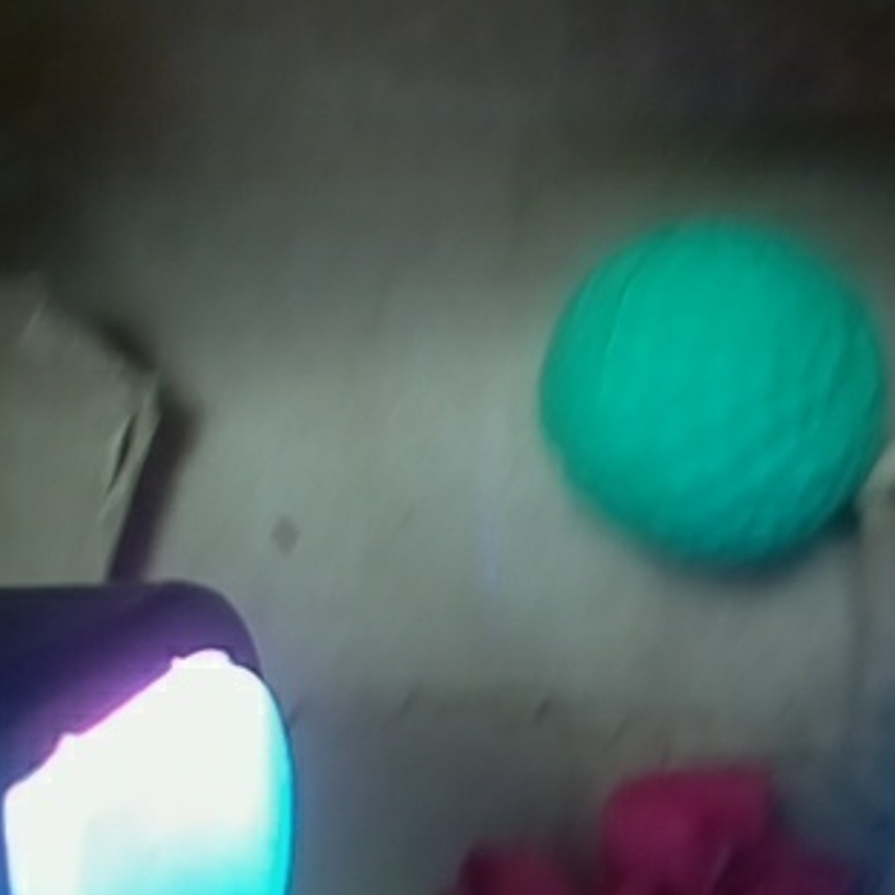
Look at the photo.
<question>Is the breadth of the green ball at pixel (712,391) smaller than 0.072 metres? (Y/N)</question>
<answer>Y</answer>
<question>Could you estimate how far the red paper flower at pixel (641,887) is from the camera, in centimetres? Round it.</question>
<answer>Approximately 10 centimetres.</answer>
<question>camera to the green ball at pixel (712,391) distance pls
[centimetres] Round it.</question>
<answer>The depth is 10 centimetres.</answer>
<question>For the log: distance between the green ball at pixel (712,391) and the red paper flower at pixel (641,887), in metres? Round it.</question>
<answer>About 0.05 metres, straight-line.</answer>
